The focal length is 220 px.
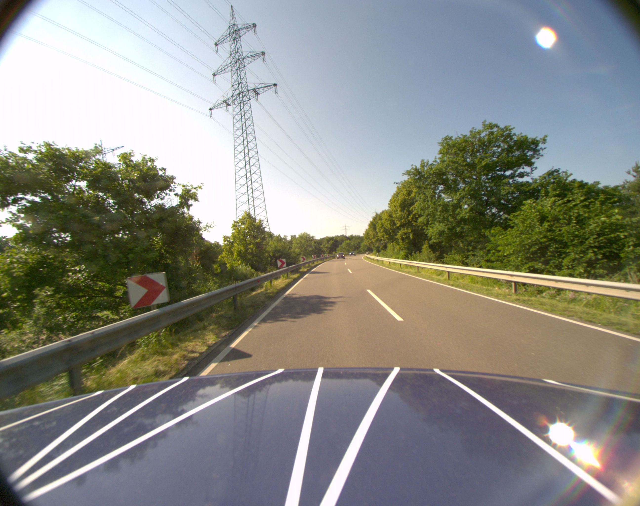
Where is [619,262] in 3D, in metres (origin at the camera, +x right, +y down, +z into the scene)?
(10.54, 0.23, 7.94)

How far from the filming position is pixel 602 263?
8.22 m

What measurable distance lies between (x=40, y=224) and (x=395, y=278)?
14.1 m

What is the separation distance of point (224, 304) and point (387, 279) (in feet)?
32.6

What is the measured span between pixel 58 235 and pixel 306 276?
38.4 ft

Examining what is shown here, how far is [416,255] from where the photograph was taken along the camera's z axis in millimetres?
26124

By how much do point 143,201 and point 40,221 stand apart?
293 centimetres

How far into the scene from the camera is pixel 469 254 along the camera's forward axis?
47.3ft

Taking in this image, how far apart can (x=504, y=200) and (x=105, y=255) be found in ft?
64.7

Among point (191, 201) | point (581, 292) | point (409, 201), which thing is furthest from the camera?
point (409, 201)

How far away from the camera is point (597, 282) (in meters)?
7.81

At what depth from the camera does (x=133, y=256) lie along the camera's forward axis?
5.89 m

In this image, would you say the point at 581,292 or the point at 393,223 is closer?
the point at 581,292

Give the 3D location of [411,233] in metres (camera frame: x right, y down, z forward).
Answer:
(9.55, -2.32, 23.63)

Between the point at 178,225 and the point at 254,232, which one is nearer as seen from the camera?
the point at 178,225

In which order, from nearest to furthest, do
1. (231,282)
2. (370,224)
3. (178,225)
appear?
(178,225), (231,282), (370,224)

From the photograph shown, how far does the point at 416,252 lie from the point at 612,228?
18192 millimetres

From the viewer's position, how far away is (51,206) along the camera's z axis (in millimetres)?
6035

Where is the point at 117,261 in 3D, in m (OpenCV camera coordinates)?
(-5.24, 0.14, 5.78)

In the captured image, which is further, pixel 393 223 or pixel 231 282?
pixel 393 223

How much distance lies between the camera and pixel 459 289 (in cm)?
925

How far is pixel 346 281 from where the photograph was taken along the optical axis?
12834 mm

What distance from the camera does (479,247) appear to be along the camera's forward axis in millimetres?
14295
